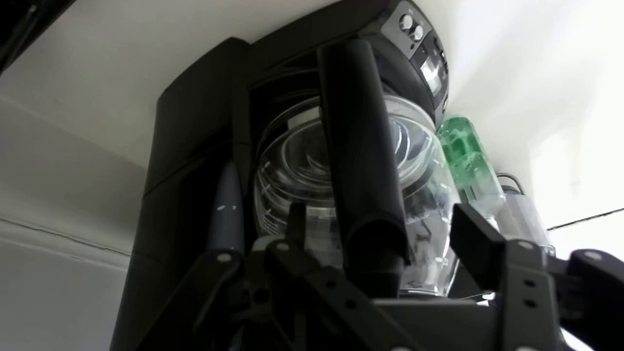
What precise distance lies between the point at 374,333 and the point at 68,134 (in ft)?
1.235

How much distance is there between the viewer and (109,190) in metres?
0.369

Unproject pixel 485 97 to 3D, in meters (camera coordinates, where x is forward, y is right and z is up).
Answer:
(0.352, 0.168, 0.080)

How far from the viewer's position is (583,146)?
0.437 metres

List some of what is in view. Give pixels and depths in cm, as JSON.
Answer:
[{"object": "green soap bottle", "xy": [465, 151], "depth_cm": 34.5}]

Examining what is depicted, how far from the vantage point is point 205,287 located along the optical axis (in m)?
0.099

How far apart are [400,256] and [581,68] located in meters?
0.315

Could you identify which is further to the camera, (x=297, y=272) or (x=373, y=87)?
(x=373, y=87)

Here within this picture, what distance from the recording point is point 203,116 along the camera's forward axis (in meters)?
0.257

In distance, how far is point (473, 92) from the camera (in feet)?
1.135

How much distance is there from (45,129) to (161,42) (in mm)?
155

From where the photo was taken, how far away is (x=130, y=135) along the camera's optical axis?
0.358 m

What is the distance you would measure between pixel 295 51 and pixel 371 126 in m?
0.127

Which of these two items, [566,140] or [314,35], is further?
[566,140]

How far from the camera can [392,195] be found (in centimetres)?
13.8

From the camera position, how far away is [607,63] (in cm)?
32.7

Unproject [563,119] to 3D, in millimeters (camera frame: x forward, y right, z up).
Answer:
(390, 271, 64)

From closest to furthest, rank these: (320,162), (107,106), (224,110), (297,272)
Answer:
(297,272)
(320,162)
(224,110)
(107,106)
